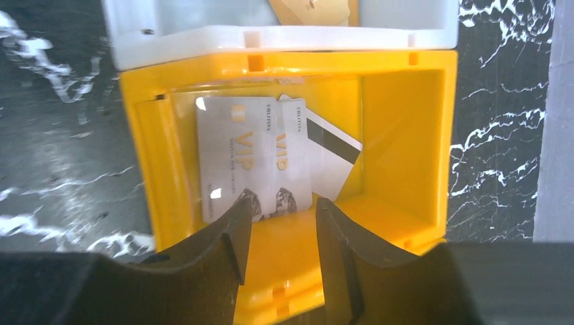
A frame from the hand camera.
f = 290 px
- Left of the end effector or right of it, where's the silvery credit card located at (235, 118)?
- left
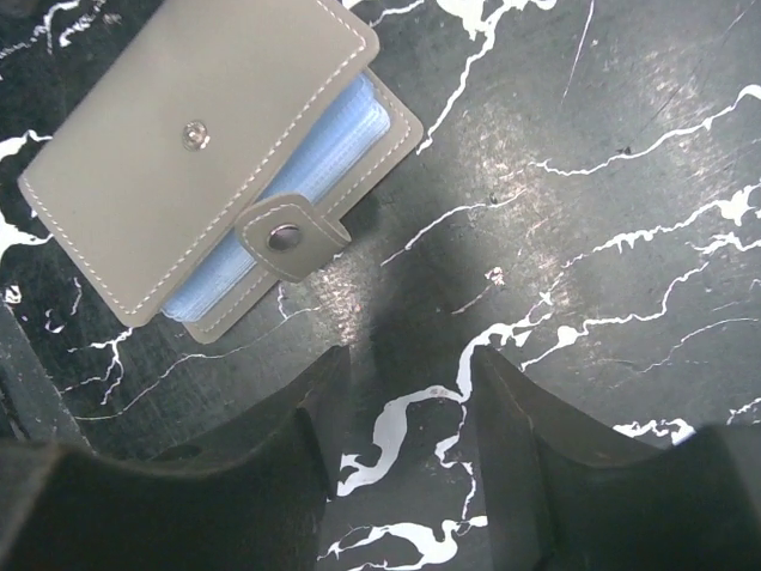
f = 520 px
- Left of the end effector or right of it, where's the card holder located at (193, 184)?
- left
